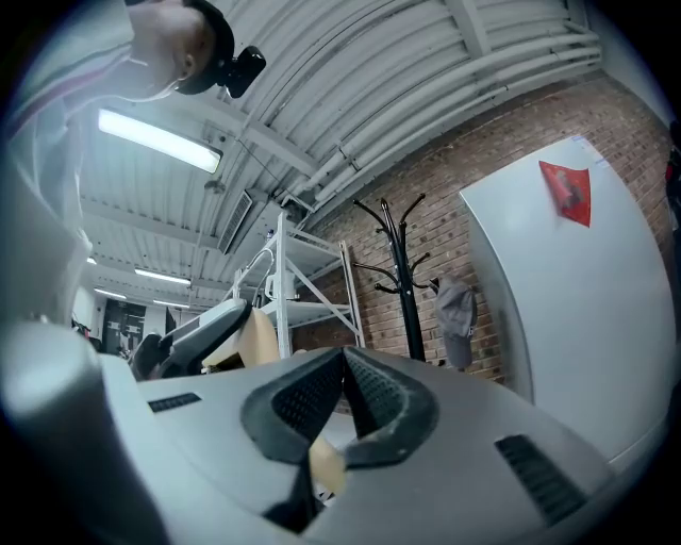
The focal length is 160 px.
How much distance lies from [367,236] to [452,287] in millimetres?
992

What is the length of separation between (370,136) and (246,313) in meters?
1.410

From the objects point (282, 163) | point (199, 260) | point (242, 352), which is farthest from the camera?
point (199, 260)

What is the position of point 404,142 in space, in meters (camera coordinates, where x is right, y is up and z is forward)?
(0.487, 1.014, 1.011)

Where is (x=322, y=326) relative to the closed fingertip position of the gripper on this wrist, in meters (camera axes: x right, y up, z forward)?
(-0.181, -0.471, 1.371)

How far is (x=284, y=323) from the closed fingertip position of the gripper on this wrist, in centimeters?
68.7

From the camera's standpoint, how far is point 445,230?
91.9 cm

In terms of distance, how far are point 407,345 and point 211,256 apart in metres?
3.400

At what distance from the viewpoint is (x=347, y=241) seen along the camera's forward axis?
4.823 ft

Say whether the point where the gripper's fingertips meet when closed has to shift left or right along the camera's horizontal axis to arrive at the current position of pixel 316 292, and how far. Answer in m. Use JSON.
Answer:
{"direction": "left", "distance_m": 0.150}

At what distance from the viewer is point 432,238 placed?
96.9cm

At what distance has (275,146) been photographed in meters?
1.095

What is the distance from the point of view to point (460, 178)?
2.880 ft

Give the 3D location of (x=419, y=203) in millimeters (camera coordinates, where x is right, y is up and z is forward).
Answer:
(567, 497, 1063)

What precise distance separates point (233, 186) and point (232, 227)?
1.621 feet

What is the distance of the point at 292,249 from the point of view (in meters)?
1.123

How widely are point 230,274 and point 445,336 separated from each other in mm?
4104

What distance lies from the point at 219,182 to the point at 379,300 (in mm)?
1692

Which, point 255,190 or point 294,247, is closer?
point 294,247

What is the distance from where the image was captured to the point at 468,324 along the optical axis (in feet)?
1.194

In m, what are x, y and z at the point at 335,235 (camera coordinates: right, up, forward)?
(-0.070, 0.360, 1.595)

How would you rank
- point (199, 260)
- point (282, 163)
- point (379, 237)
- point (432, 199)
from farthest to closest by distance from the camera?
point (199, 260) > point (282, 163) > point (379, 237) > point (432, 199)

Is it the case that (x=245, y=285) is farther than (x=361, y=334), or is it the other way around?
(x=245, y=285)

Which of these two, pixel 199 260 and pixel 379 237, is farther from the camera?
pixel 199 260

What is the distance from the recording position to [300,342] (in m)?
1.650

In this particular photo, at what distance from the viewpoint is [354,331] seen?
42.33 inches

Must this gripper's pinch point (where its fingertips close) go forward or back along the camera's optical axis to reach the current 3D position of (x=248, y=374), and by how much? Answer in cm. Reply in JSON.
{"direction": "back", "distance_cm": 4.2}
